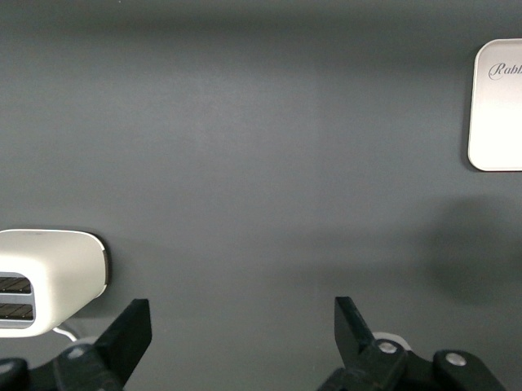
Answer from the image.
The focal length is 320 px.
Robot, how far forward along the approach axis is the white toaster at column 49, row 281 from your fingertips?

28.8 cm

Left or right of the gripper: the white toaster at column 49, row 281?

left

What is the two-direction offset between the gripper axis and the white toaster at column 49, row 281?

left 30.4 cm, then down 8.4 cm

